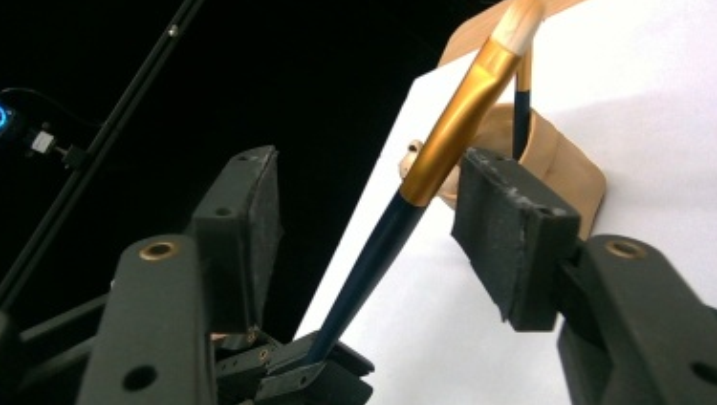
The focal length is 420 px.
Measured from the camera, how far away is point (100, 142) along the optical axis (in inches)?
32.93

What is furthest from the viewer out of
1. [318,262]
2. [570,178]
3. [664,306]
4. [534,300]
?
[318,262]

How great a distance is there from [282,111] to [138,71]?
335 millimetres

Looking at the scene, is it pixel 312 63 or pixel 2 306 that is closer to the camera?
pixel 2 306

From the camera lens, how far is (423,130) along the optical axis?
0.473 metres

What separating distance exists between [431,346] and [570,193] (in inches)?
5.82

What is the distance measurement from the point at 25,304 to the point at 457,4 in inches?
53.45

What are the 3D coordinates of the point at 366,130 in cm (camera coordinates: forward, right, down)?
(119.1, 2.1, -20.6)

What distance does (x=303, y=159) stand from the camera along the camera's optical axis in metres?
1.092

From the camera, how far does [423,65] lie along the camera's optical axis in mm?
1267

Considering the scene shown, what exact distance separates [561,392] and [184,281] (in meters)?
0.218

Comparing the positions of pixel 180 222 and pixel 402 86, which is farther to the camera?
pixel 402 86

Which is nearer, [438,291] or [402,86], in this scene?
[438,291]

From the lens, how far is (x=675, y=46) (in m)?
0.260

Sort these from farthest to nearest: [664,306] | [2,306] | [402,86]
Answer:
1. [402,86]
2. [2,306]
3. [664,306]

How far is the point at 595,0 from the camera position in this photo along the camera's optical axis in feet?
1.119

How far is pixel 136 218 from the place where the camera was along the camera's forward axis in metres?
0.889

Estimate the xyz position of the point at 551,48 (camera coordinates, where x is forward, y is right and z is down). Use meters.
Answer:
(0.357, 0.165, -0.132)

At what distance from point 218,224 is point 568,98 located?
310 millimetres

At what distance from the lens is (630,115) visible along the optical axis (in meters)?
0.263

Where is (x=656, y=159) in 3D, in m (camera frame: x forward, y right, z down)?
(0.236, 0.167, -0.024)

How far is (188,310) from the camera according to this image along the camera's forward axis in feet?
0.196

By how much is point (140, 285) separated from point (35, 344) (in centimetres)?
2.3
